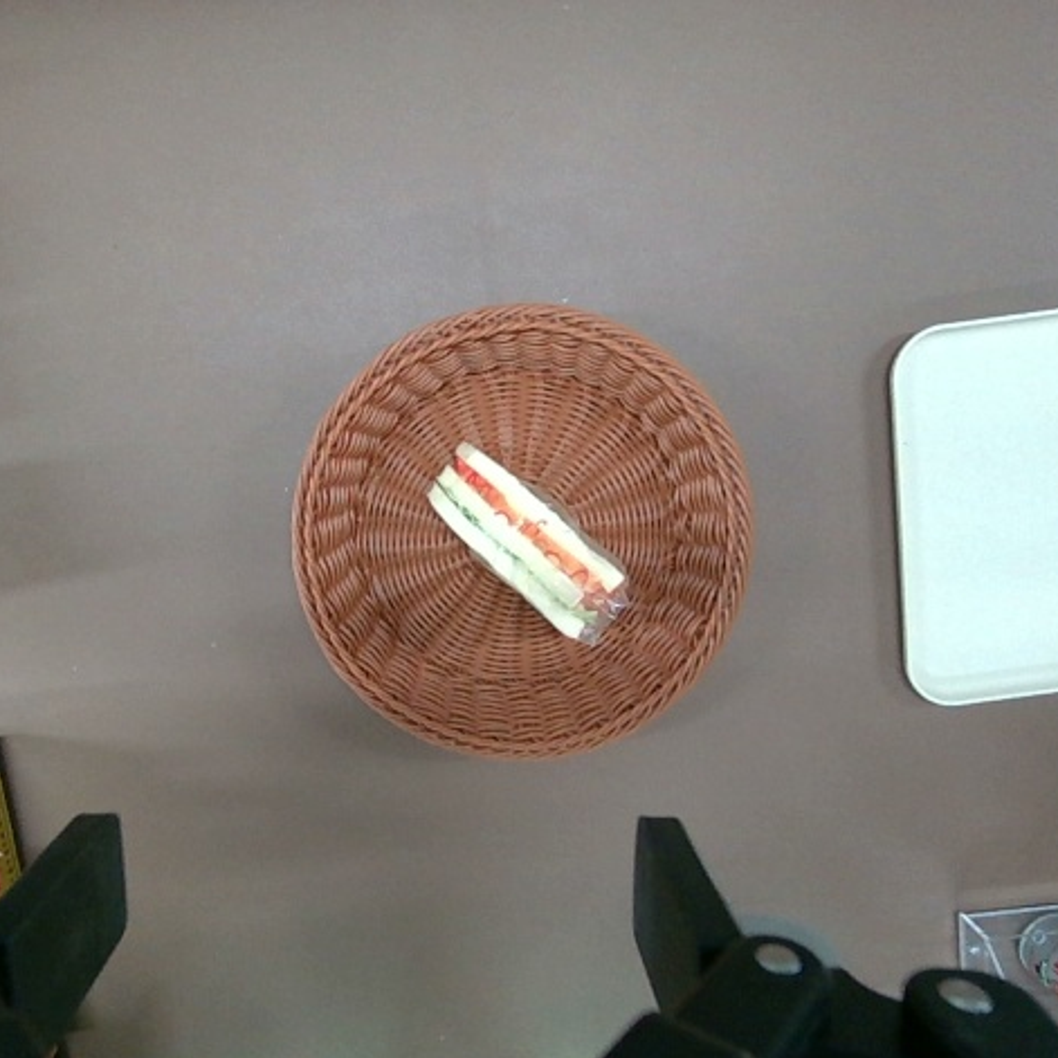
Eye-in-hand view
**Question:** quick one: does the tray at pixel (1029, 506) move right or left to get to the sandwich?
**Answer:** left

**Question:** Is the gripper opening of 130 millimeters too narrow to fit around the sandwich?
**Answer:** no

